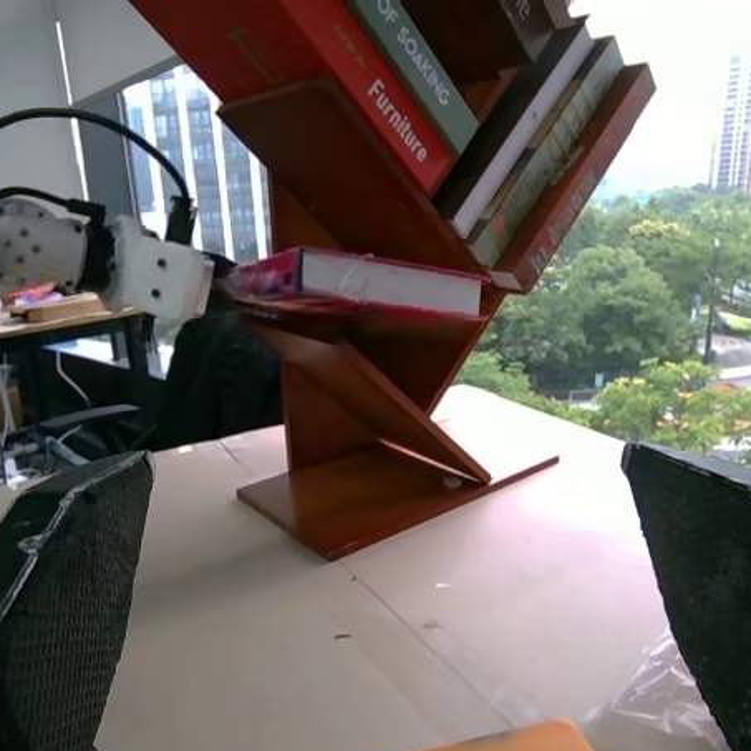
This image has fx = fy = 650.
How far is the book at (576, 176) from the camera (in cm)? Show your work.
Actual span: about 19.0 cm
Edges: (506, 289), (647, 66)
Span in pixels = sqrt((647 - 506)^2 + (289 - 66)^2) = 264 px
Depth = focal length * actual span / span in pixels = 650 * 19.0 / 264 = 46.8 cm
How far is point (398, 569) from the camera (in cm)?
47.4
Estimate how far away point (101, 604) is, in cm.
8.0
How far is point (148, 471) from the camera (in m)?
0.101
